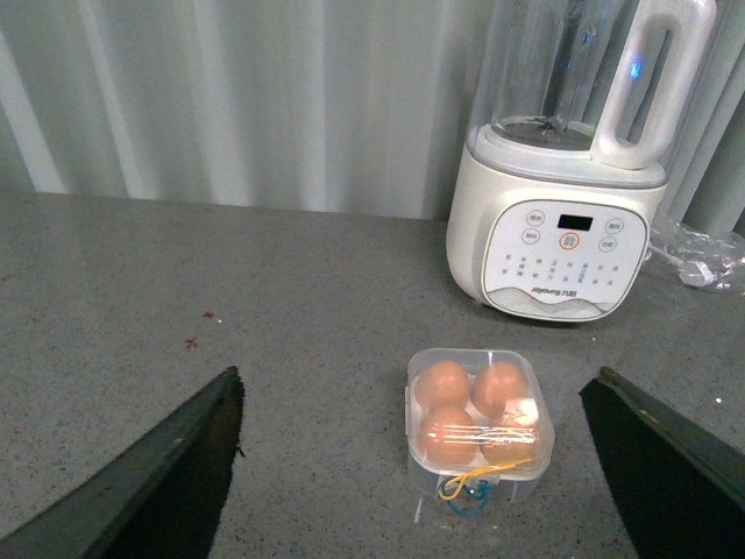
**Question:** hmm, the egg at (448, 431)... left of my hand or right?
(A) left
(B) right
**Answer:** B

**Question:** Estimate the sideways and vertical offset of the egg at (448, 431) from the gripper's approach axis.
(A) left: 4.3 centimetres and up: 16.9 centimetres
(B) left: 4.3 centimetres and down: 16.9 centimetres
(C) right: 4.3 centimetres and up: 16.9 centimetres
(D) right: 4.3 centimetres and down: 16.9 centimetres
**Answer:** D

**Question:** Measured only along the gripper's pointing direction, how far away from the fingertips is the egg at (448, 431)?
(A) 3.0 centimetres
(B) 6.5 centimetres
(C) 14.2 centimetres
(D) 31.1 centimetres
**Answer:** C

